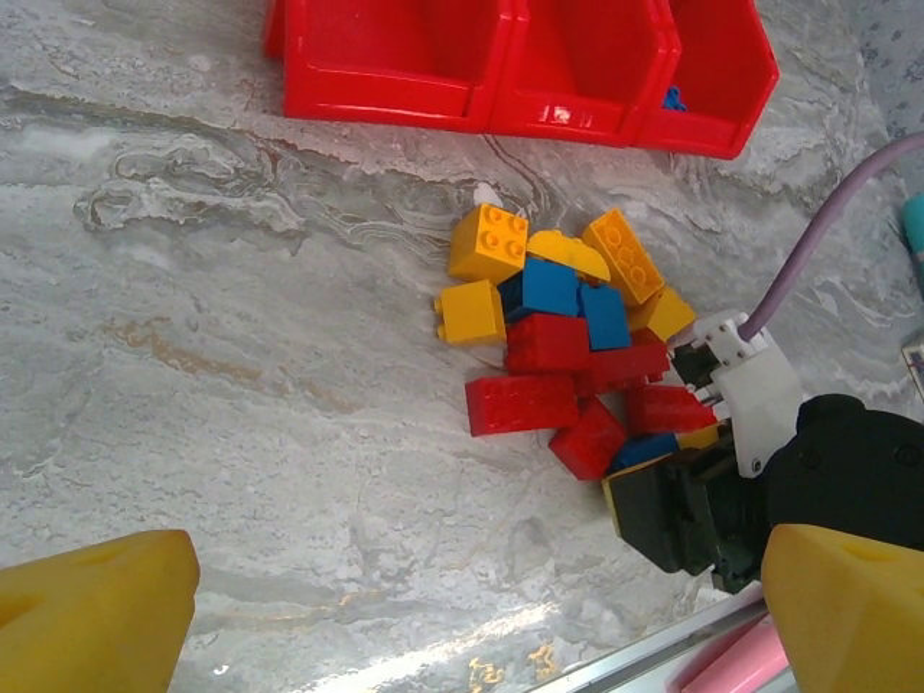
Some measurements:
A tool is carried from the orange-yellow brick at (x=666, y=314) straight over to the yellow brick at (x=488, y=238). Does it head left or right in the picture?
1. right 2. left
2
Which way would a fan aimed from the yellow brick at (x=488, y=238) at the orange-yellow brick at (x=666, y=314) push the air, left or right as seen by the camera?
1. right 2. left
1
